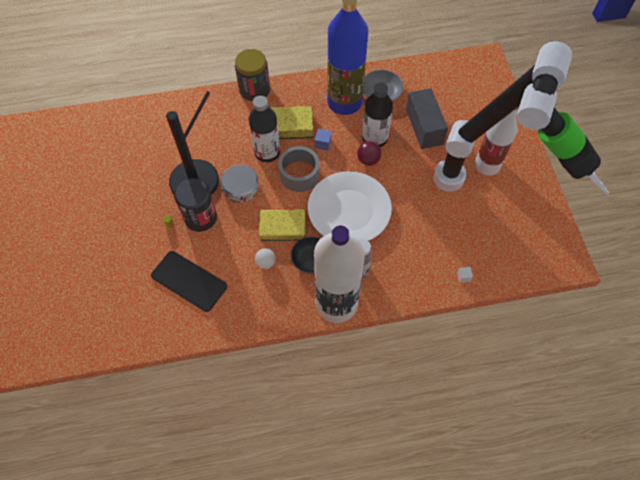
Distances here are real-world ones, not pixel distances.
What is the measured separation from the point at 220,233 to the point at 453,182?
529 mm

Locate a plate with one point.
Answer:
(350, 205)

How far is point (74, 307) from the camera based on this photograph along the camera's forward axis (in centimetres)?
128.1

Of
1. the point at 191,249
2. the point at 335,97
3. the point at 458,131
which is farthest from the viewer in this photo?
the point at 335,97

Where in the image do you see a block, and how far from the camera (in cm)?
(323, 139), 143.2 cm

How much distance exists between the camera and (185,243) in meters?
1.35

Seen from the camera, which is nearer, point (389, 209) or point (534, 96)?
point (534, 96)

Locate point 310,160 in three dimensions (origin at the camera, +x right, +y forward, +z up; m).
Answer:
(-0.022, 1.423, 0.183)

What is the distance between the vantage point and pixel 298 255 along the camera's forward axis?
4.353ft

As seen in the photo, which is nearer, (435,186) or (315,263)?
(315,263)

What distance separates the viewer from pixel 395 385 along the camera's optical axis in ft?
6.59

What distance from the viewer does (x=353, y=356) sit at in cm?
205.5

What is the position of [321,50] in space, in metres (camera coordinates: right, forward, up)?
(0.006, 2.672, 0.820)

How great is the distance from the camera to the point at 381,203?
4.516 ft

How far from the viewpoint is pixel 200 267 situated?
51.66 inches

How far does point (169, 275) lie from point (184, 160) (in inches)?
9.74

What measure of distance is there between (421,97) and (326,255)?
585 millimetres

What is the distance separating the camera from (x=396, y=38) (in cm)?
270.1

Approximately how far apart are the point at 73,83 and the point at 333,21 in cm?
169.0
